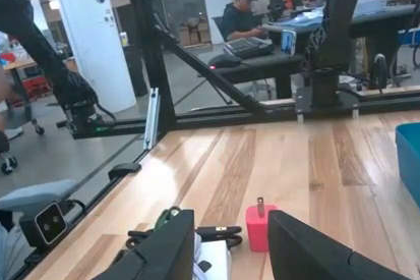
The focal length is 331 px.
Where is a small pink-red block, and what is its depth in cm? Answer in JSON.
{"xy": [257, 227], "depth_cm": 34.4}
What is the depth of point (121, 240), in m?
0.425
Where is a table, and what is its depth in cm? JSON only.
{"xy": [321, 153], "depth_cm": 54.7}
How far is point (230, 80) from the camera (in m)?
1.112
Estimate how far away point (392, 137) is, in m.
0.552
